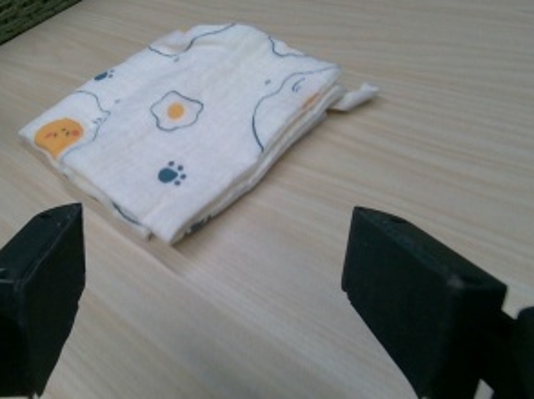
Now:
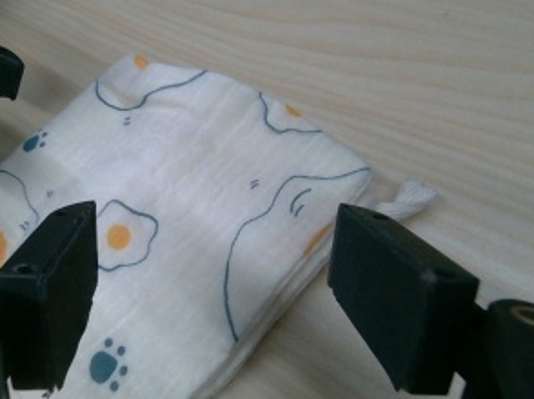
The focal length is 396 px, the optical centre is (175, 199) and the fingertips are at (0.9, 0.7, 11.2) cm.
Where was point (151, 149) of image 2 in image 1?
[198, 64]
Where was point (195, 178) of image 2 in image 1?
[227, 81]
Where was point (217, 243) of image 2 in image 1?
[244, 109]
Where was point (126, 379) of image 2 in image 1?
[185, 180]
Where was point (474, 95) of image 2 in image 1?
[402, 54]
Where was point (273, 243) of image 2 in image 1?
[282, 103]
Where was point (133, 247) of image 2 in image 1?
[186, 117]
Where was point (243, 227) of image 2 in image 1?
[261, 100]
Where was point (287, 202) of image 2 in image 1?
[290, 85]
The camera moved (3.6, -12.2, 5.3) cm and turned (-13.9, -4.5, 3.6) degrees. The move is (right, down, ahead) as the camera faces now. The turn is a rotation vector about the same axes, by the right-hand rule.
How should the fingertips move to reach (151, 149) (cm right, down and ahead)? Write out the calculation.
Same point in image 1: (198, 64)
Lens distortion: small
Corrected for the turn = (198, 64) rotated by (13.9, 4.5, -3.6) degrees = (221, -59)
Shift in y = -59 - 149 = -208 px
Pixels from centre = -59 - 199 = -258 px
Depth = (focal length · move down - pixels from centre · move ahead) / shift = (396 · (-12.2) - (-258) · 5.3) / (-208) = (-4831.2 - (-1367.4)) / (-208) = -3463.8 / (-208) = 16.7 cm
Right of the camera = (x - centre x) · depth / focal length = (151 - 175) · 16.7 / 396 = -1.0 cm
Down from the camera = (y - centre y) · depth / focal length = (149 - 199) · 16.7 / 396 = -2.1 cm
Offset = (right, down, depth) - fingertips = (-1.0, -2.1, 16.7) - (0.9, 0.7, 11.2) = (-1.9, -2.8, 5.5) cm
Would closing now pinch that exact spot? no
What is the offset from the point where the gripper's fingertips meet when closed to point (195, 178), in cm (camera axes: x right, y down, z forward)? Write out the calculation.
Same point in image 1: (227, 81)
Lens distortion: small
Corrected for the turn = (227, 81) rotated by (13.9, 4.5, -3.6) degrees = (255, -41)
Shift in y = -41 - 178 = -219 px
Pixels from centre = -41 - 199 = -240 px
Depth = (focal length · move down - pixels from centre · move ahead) / shift = (396 · (-12.2) - (-240) · 5.3) / (-219) = (-4831.2 - (-1272)) / (-219) = -3559.2 / (-219) = 16.3 cm
Right of the camera = (x - centre x) · depth / focal length = (195 - 175) · 16.3 / 396 = 0.8 cm
Down from the camera = (y - centre y) · depth / focal length = (178 - 199) · 16.3 / 396 = -0.9 cm
Offset = (right, down, depth) - fingertips = (0.8, -0.9, 16.3) - (0.9, 0.7, 11.2) = (-0.1, -1.6, 5.1) cm
Would closing now pinch that exact spot? no
